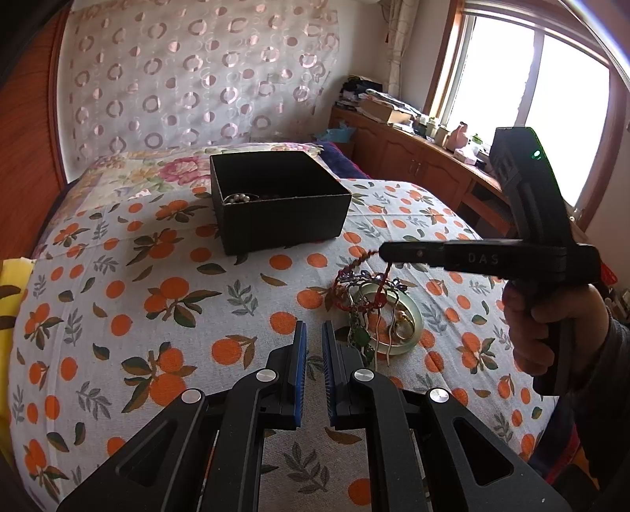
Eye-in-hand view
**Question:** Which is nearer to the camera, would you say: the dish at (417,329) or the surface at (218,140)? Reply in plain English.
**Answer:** Measured from the camera, the closer of the dish at (417,329) and the surface at (218,140) is the dish at (417,329).

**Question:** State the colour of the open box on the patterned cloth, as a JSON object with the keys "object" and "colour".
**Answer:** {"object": "open box", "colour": "black"}

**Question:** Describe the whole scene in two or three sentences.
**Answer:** A bed or table covered with a patterned cloth holds an open box and a small round dish-like item heaped with tangled jewellery or beads. A person's hand on the right holds a handheld device over the dish, while the jaws of a gripper reach in from the bottom. Behind them are a padded-looking patterned panel, a wooden cabinet with clutter on top and a bright window.

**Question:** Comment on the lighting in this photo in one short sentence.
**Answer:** Daylight comes through the window, which is overexposed to white.

